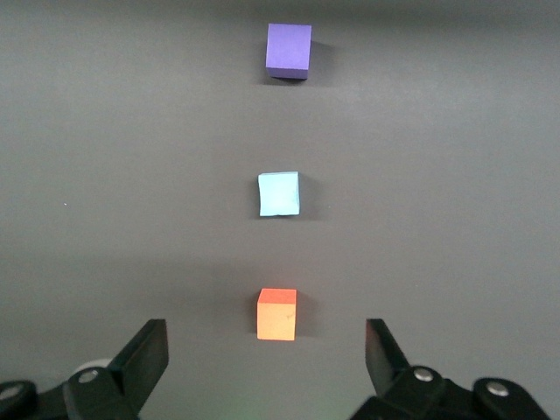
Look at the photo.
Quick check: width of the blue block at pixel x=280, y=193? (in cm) I'd say 6.3cm.
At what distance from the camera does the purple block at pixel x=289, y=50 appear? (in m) Somewhere near 0.478m.
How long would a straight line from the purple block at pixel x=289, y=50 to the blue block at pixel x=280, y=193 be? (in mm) Roughly 211mm in a straight line.
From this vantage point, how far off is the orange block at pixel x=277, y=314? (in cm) Roughly 54.3cm from the viewpoint.
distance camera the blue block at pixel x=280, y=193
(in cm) 54.4cm.
